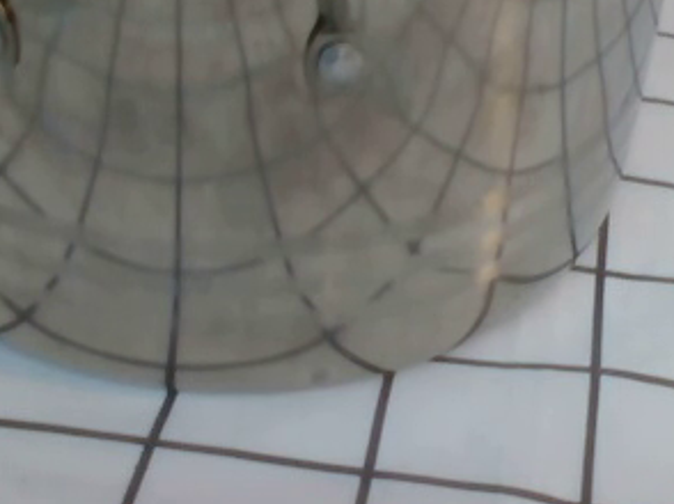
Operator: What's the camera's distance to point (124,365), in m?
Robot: 0.314 m.
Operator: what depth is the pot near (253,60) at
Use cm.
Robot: 24.9 cm.
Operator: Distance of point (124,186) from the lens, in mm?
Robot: 274 mm.
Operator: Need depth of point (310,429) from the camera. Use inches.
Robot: 12.2 in.
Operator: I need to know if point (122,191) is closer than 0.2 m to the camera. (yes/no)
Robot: No.
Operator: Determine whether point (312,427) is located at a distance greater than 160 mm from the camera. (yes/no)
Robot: Yes.
